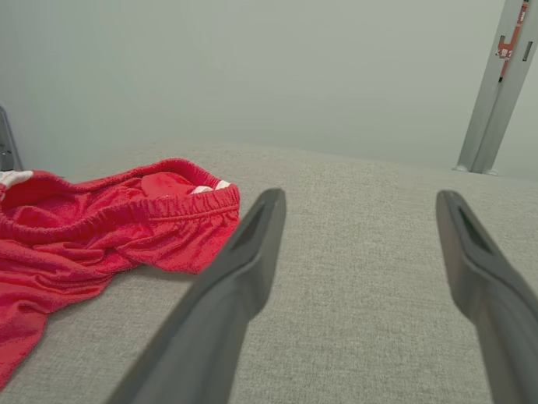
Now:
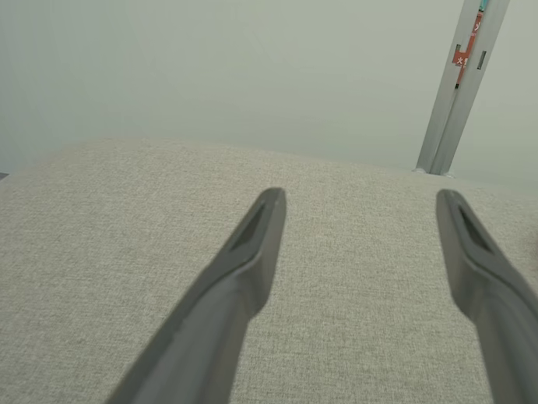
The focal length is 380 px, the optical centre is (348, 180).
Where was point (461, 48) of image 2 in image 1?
[505, 39]
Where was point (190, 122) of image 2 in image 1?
[229, 123]
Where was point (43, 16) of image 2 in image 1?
[87, 24]
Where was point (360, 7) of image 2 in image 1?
[399, 1]
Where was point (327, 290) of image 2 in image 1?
[379, 301]
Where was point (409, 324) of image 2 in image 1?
[469, 339]
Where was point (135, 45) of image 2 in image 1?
[176, 49]
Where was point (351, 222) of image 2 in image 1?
[399, 227]
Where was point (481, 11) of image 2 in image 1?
[526, 0]
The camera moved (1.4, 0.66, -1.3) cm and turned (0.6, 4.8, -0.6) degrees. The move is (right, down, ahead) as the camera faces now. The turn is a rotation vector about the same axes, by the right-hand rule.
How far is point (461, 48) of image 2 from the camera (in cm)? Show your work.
In image 1: (505, 39)
Lens distortion: small
Corrected for the turn = (505, 39) rotated by (-0.6, -4.8, 0.6) degrees = (470, 49)
Parallax in x = 470 - 461 = 9 px, too small to triangulate
Estimated depth ≈ 70.7 cm
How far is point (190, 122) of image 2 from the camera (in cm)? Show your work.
In image 1: (229, 123)
Lens distortion: small
Corrected for the turn = (229, 123) rotated by (-0.6, -4.8, 0.6) degrees = (194, 124)
Parallax in x = 194 - 190 = 4 px, too small to triangulate
Estimated depth ≈ 76.6 cm
